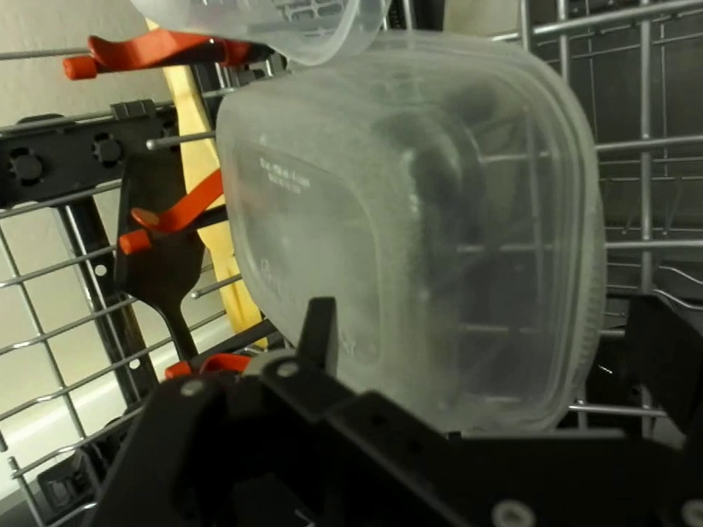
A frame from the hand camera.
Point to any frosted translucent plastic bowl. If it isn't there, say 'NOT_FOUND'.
(409,220)
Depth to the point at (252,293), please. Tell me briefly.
About 278 millimetres.
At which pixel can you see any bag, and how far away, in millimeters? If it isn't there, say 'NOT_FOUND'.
NOT_FOUND
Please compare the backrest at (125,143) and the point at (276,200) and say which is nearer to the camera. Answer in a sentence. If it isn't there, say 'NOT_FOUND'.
NOT_FOUND
